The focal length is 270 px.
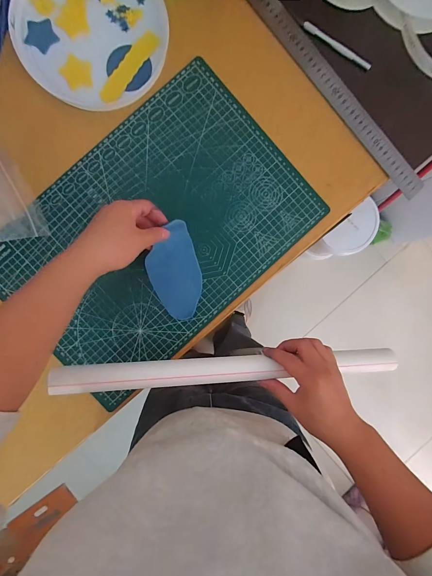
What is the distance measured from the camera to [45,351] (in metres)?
0.25

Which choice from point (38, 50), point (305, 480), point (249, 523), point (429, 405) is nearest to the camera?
point (249, 523)

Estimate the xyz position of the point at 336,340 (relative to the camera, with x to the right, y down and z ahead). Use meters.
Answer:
(0.596, 0.260, 1.357)

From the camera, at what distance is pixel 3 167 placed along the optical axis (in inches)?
14.97

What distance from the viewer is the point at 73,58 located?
384mm

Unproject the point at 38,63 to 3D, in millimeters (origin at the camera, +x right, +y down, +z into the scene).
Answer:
(-245, -308, 378)

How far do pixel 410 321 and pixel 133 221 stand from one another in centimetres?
151.6

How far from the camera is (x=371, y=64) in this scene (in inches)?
16.17

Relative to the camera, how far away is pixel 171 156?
401 millimetres

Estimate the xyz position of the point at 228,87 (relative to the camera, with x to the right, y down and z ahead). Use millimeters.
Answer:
(19, -298, 408)

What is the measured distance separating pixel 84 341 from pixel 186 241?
20.7 cm

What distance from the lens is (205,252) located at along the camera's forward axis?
16.04 inches

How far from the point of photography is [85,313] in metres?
0.40

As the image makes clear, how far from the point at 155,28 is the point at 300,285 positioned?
1.21 metres

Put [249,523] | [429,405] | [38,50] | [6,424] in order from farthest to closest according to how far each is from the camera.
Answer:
1. [429,405]
2. [38,50]
3. [6,424]
4. [249,523]

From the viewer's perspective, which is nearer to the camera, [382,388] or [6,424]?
[6,424]

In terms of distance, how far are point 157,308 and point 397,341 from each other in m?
1.41

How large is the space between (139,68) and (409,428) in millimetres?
1792

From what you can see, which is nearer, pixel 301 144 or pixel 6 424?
pixel 6 424

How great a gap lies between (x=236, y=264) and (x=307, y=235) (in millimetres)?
119

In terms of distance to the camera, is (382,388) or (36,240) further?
(382,388)

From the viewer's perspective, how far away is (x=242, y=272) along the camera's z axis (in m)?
0.41

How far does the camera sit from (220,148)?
0.40m
